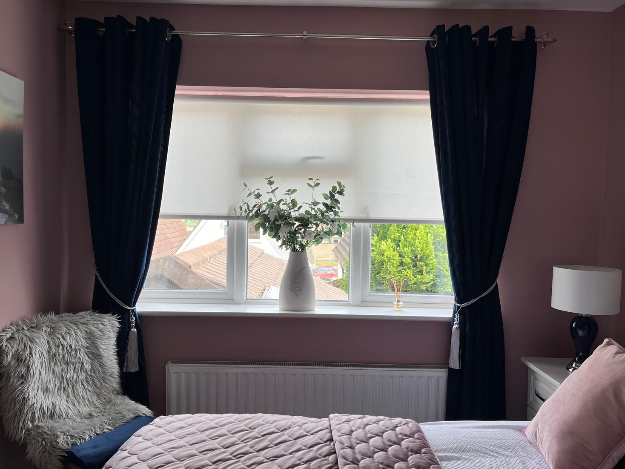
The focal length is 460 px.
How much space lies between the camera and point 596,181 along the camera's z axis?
2727mm

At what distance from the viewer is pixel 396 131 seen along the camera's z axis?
2.81m

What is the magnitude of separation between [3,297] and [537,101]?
3.03 meters

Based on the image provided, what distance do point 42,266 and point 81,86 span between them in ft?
3.37

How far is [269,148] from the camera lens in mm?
2822

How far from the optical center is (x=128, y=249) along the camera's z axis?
256cm

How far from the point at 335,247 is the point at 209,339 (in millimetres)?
978

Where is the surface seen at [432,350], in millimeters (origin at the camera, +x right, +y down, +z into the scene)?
(726, 700, 2763)

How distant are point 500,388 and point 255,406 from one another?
1432 millimetres

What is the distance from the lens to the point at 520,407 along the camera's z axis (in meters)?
2.76

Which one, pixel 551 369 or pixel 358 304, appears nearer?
pixel 551 369

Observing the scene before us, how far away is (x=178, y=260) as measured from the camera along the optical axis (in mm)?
2966

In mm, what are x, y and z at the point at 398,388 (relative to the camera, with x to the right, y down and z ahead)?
(505, 906, 2689)

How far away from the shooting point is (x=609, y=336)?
8.67 ft

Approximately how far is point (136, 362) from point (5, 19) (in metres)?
1.85

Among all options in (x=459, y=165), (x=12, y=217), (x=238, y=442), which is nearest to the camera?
(x=238, y=442)

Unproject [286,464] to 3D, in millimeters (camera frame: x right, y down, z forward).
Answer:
(-87, 760, 1504)

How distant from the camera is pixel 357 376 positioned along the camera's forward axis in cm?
268

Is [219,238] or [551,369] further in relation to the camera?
[219,238]

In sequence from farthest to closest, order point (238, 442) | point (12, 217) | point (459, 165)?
1. point (459, 165)
2. point (12, 217)
3. point (238, 442)

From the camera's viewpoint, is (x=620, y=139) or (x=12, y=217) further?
(x=620, y=139)

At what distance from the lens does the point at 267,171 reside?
2.83m

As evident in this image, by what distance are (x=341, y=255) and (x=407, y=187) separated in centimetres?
61
